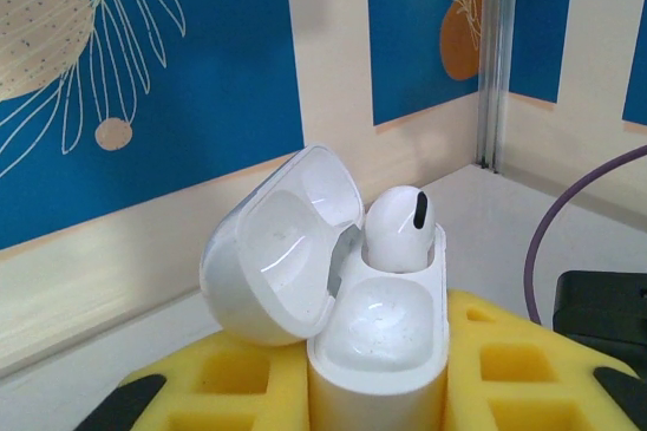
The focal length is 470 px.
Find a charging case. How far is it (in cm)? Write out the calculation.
Pixel: (288, 279)
Opposite edges: (255, 188), (441, 404)
Size in the image = √((441 - 255)² + (404 - 188)²) = 285 px
True size ≈ 4.0 cm
Depth = focal length × true size / size in the image = 470 × 4.0 / 285 = 6.6 cm
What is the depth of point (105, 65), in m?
0.470
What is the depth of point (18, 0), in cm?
41.3
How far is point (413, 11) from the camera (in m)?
0.711
